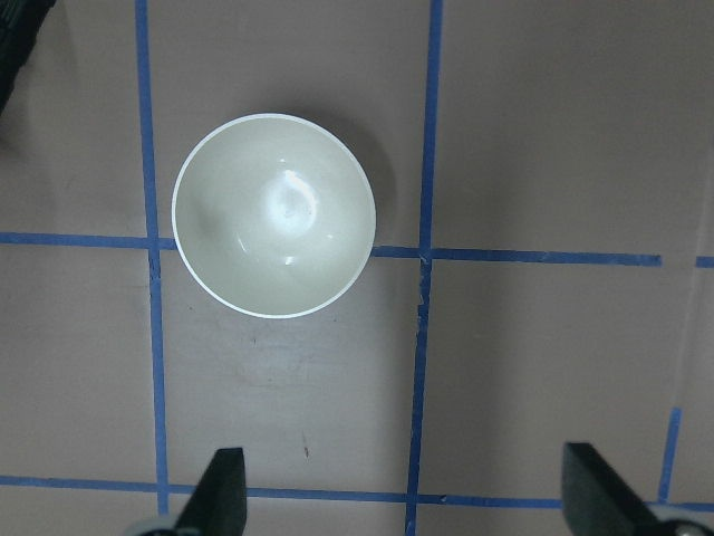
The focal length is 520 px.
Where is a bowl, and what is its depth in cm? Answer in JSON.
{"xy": [273, 218], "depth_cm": 45.0}
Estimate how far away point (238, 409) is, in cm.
48.7
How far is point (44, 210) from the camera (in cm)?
45.2
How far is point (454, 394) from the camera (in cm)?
48.1
